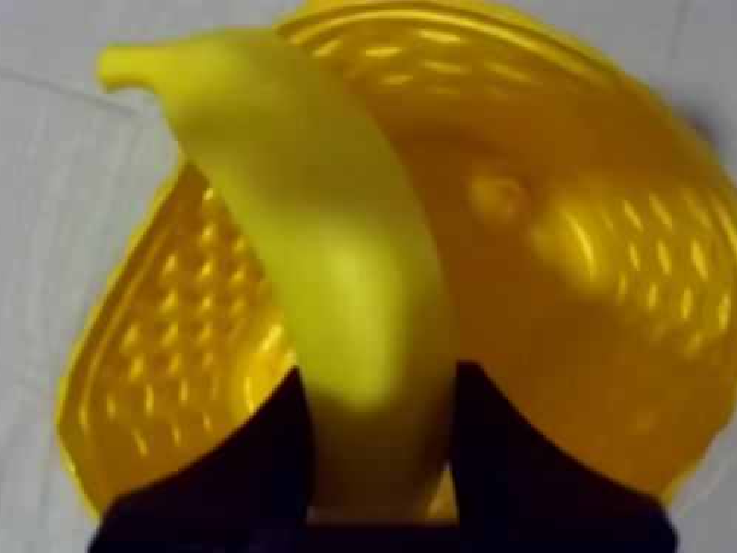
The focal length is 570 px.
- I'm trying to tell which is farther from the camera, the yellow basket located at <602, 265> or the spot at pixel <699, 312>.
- That would be the yellow basket located at <602, 265>.
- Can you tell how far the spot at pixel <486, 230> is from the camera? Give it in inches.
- I'd estimate 9.2 in.
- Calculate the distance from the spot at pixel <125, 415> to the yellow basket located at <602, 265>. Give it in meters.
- 0.189 m
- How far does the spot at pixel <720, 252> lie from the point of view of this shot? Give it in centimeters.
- Estimated at 15.1 cm.
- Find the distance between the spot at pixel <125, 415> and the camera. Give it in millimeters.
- The spot at pixel <125, 415> sits about 184 mm away.
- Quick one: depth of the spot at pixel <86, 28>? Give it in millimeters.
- Maybe 268 mm.
